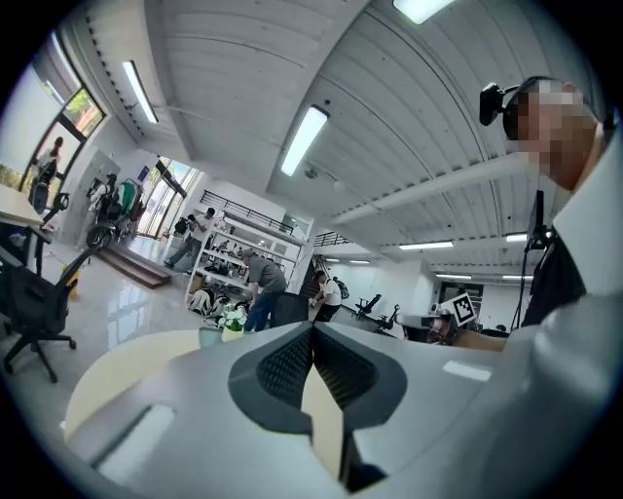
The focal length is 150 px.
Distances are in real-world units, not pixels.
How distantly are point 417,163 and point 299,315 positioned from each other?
2251 millimetres

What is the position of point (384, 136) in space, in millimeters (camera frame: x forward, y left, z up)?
(1319, -820, 1248)

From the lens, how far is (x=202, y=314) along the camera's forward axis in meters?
1.858

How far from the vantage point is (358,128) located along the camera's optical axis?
4.378 feet

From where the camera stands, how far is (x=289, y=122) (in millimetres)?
1299

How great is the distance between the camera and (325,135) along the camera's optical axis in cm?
158.6

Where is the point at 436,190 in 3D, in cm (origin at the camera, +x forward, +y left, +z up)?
(149.6, -163.5, 74.4)

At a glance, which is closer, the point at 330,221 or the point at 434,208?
the point at 434,208

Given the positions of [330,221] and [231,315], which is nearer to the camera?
[231,315]

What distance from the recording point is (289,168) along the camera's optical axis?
188.2cm

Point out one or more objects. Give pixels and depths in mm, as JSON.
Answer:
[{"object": "potted flower", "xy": [232, 321], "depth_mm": 566}, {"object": "tray", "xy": [207, 337], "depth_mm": 531}]

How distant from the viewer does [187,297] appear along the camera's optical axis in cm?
200.0

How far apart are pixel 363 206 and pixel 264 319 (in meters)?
2.704

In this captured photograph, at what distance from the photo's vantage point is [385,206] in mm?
2281

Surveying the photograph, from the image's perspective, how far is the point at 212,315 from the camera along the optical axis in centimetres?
196.0

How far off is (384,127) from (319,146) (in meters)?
0.886

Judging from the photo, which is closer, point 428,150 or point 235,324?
point 235,324

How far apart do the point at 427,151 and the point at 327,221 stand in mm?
2773
